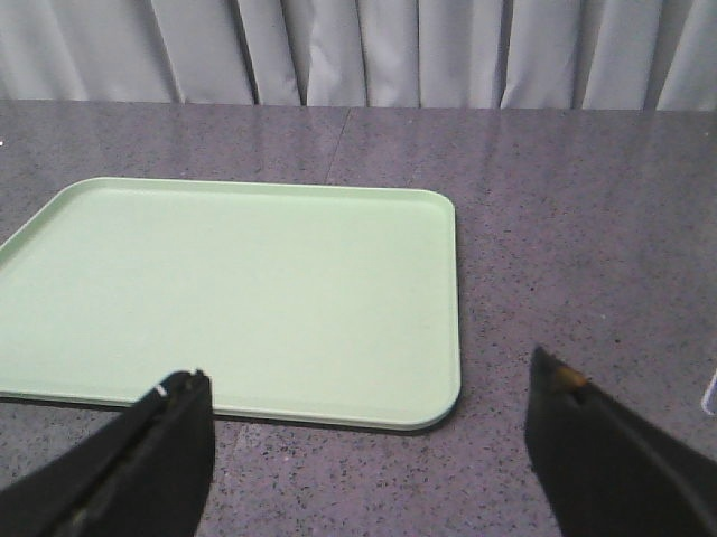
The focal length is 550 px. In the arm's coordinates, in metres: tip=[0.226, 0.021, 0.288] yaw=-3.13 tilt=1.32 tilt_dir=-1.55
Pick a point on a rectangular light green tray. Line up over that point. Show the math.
Rectangular light green tray: pixel (307, 295)
Going straight down, the gripper lands: below the image
Gap right in the image ≈ -0.051 m
Gap up in the image ≈ 0.247 m
Image right, in the arm's axes = (cos(yaw), sin(yaw)) = (cos(-3.13), sin(-3.13)) = (-1.000, -0.012)
Image up, in the arm's axes = (-sin(yaw), cos(yaw)) = (0.012, -1.000)
Move = gap right × image right + gap up × image up = -0.051 × (-1.000, -0.012) + 0.247 × (0.012, -1.000) = (0.054, -0.246) m
Target = tip + move = (0.226, 0.021) + (0.054, -0.246) = (0.280, -0.225) m
Distance to move = √(0.054² + (-0.246)²) = 0.252 m
Lined up before the move (within 0.02 m)? 0.252 ≥ 0.02, so no
